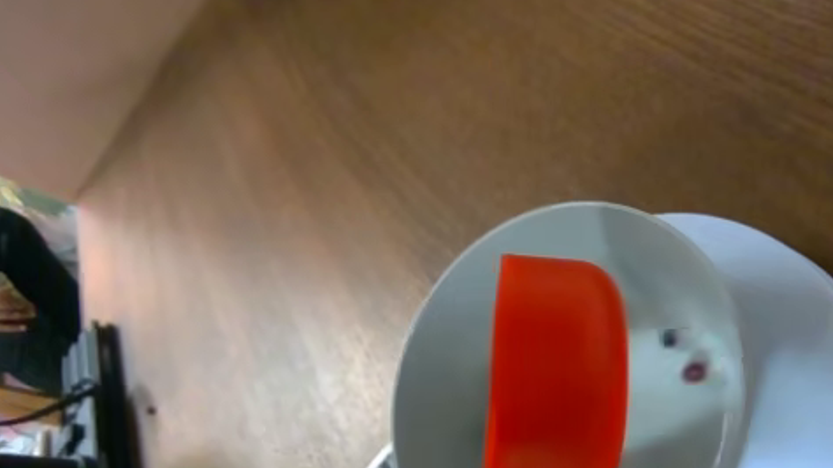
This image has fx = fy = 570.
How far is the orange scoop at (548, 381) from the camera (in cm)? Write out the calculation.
True size ≈ 2.7 cm
Edge pixels: (491, 378), (626, 387)
Size in the image = sqrt((626 - 491)^2 + (387 - 378)^2) = 135 px
Distance = focal length * true size / size in the image = 570 * 2.7 / 135 = 11.4 cm
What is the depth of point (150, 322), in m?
0.545
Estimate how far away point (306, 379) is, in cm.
37.5
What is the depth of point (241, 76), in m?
0.600
